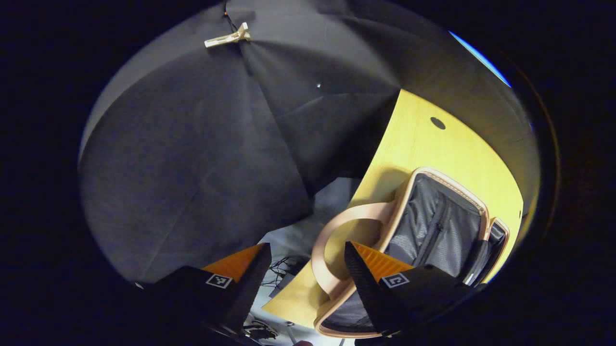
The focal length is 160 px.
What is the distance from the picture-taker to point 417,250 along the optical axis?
0.513ft

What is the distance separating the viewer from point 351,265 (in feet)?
0.37

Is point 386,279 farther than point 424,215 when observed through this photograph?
No

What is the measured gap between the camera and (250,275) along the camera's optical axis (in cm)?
8.0

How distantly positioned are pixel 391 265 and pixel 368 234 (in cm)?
12.0

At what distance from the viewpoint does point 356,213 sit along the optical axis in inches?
7.40

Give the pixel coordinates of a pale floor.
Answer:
[298, 240]

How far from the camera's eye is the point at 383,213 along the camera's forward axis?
18.4 cm

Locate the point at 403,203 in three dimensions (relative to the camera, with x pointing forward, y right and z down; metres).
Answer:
(0.163, 0.119, 0.039)

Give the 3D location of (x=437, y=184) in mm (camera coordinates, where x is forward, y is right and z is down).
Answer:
(190, 218, 18)

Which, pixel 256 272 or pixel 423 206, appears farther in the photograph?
pixel 423 206

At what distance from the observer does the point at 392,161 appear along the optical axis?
248 mm

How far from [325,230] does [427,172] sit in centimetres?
18.7

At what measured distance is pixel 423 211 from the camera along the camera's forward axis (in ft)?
0.59

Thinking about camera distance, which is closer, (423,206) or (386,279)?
(386,279)

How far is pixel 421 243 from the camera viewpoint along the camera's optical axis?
16.1cm

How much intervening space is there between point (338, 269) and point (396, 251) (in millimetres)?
86

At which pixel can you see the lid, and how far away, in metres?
(433, 230), 0.163 metres
